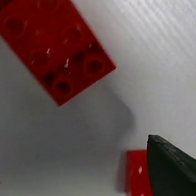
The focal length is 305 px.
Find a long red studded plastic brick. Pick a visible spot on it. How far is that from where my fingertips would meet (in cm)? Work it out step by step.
Where the fingertips would meet: pixel (69, 141), depth ≈ 14.9 cm
Long red studded plastic brick: pixel (37, 18), depth ≈ 12.0 cm
Forward = object depth - fingertip depth = 12.0 - 14.9 = -2.9 cm
Right of the fingertips ≈ -1.1 cm
Down from the fingertips ≈ -5.1 cm
Distance = √(forward² + right² + down²) = √((-2.9)² + (-1.1)² + (-5.1)²) = 6.0 cm
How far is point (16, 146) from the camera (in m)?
0.167
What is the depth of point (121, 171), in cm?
18.0
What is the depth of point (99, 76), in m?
0.133
